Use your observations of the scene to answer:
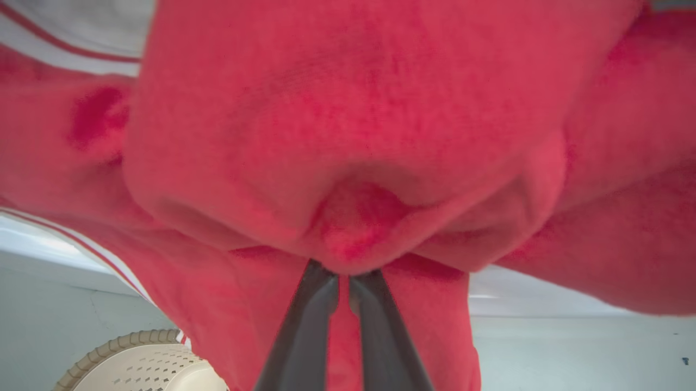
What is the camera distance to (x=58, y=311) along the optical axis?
24.0cm

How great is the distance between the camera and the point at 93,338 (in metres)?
0.252
